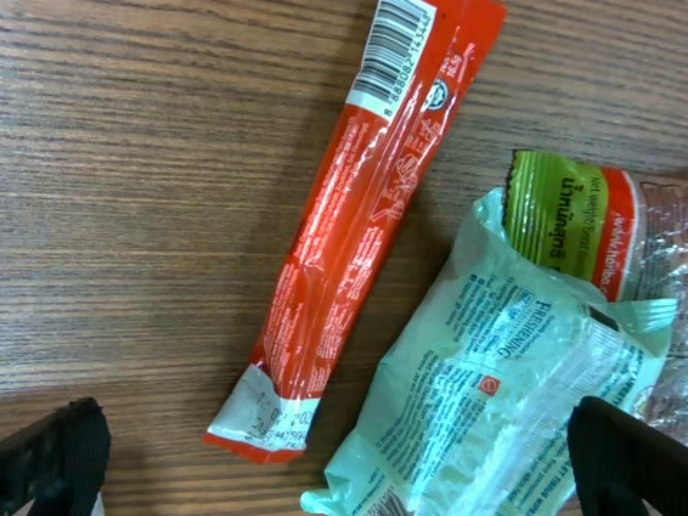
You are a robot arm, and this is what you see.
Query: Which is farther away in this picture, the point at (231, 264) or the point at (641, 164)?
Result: point at (641, 164)
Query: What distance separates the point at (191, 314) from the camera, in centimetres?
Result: 13.7
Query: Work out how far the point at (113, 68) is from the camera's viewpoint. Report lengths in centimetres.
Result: 11.2
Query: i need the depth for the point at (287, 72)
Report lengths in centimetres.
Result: 12.2
